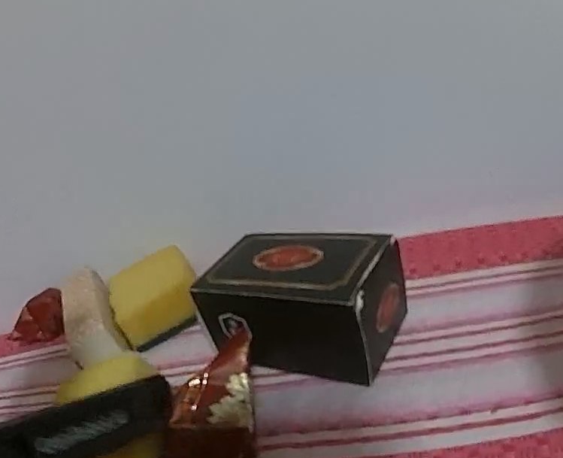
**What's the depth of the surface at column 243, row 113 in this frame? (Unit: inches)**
11.0 inches

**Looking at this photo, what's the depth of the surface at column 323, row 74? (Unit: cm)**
26.6 centimetres

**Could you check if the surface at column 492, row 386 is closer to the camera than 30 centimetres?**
Yes

